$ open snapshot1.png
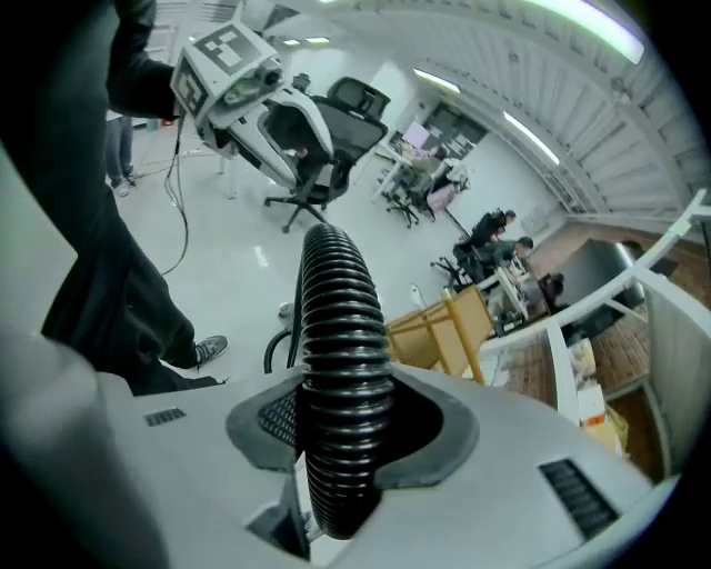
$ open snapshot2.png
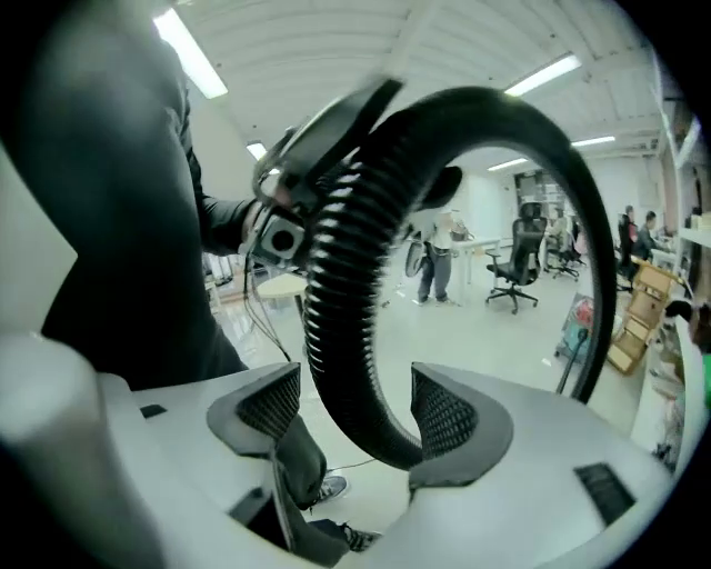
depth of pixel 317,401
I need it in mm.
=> 1027 millimetres.
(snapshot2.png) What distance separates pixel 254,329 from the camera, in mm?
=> 2349 millimetres.
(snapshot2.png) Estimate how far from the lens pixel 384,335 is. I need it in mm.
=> 1693 millimetres.
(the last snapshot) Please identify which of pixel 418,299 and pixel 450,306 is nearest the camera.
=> Pixel 450,306.
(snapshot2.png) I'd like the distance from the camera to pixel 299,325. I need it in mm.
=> 2269 millimetres.
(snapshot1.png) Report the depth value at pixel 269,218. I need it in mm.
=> 1375 millimetres.
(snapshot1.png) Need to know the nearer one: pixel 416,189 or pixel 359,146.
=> Pixel 359,146.
